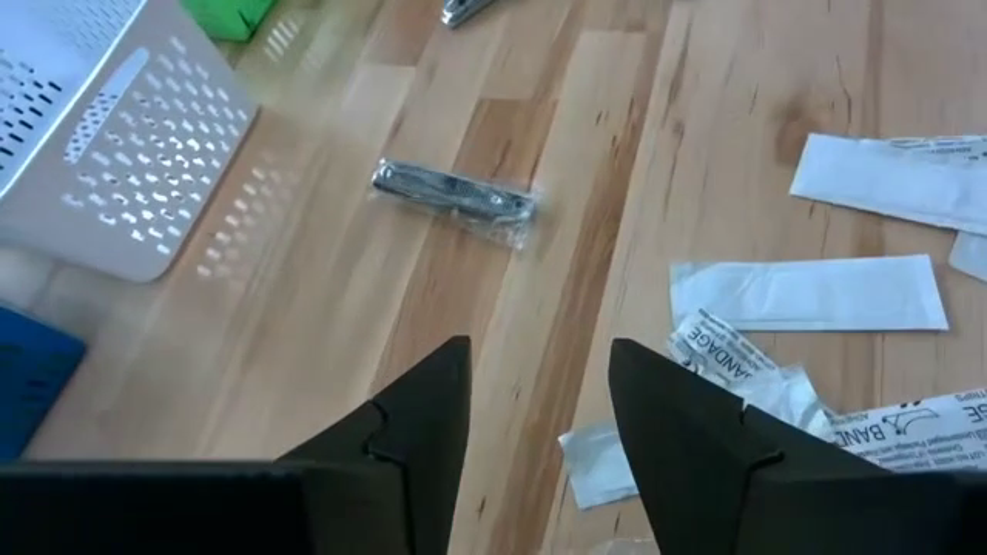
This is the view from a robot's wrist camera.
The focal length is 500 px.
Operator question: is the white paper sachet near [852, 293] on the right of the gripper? Yes
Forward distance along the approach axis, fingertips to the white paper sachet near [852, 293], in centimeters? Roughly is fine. 8 centimetres
